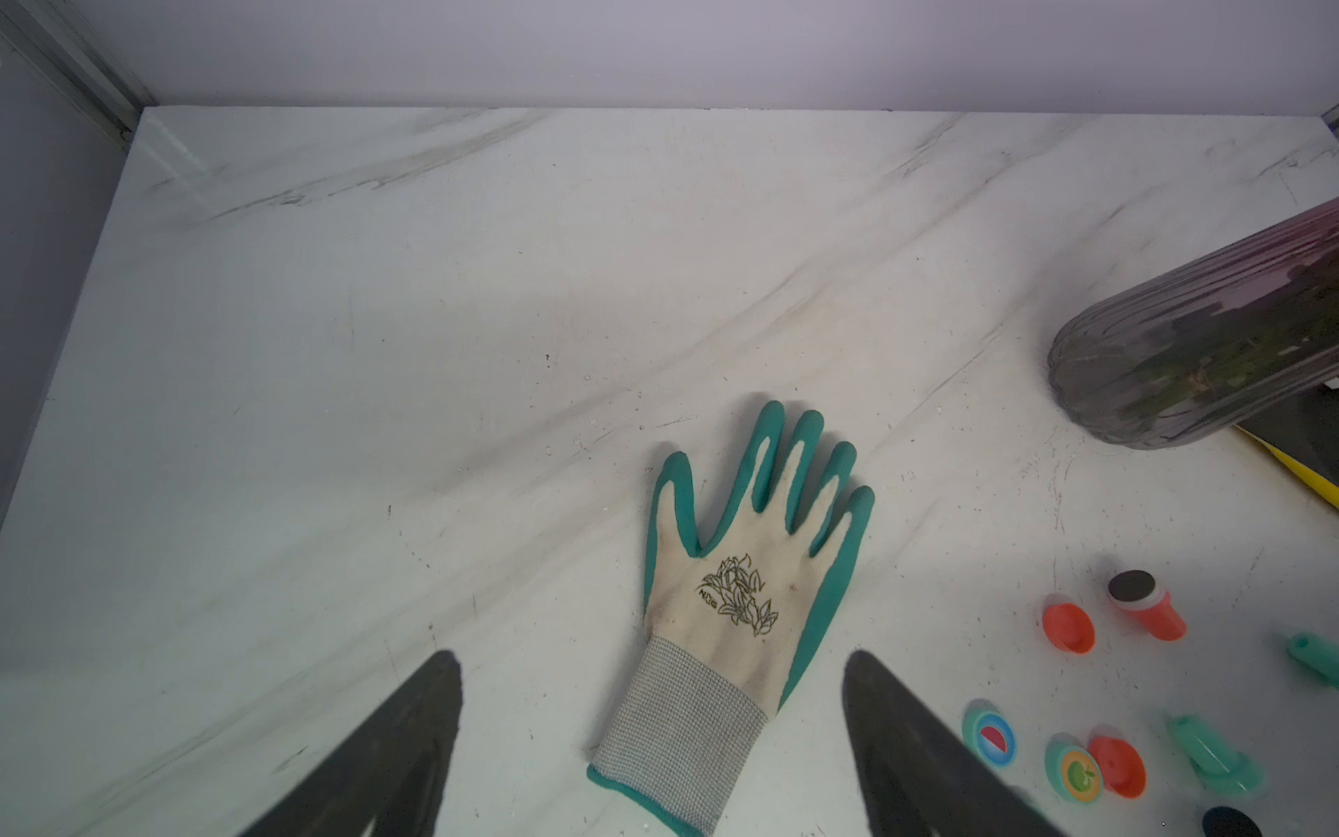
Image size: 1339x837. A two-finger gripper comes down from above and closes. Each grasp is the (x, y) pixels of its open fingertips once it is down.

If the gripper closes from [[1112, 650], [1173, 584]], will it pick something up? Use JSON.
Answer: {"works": true}

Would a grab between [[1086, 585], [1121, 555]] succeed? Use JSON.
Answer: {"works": false, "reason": "slips"}

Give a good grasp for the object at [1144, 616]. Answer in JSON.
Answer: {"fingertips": [[1084, 606], [1193, 620]]}

